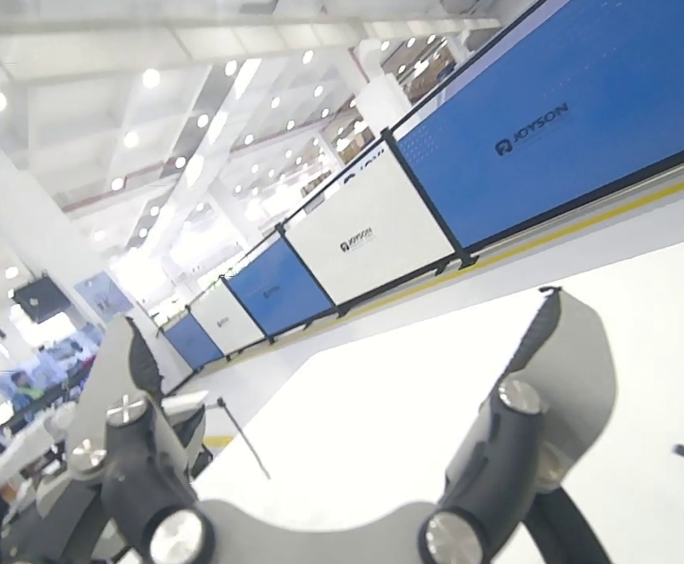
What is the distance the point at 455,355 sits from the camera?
0.454 metres

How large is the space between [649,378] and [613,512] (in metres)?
0.112

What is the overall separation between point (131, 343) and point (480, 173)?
1.433 m

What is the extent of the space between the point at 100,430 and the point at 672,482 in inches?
11.28

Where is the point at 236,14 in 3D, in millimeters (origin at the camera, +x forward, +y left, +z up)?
(4027, 1162, 2958)

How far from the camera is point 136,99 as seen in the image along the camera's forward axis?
12.978ft

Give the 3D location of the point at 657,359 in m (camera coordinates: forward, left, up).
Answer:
(0.272, -0.247, -0.061)

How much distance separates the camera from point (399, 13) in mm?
5176

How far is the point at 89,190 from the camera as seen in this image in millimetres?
4794

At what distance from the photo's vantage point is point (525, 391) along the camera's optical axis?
74 millimetres

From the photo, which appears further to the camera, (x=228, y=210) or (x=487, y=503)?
(x=228, y=210)

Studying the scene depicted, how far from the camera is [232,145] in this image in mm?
5161

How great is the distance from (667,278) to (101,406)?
0.448 m

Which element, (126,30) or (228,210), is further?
(228,210)

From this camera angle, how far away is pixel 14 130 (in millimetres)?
3518

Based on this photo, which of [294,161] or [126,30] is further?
[294,161]

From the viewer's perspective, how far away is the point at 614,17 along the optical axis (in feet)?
3.295
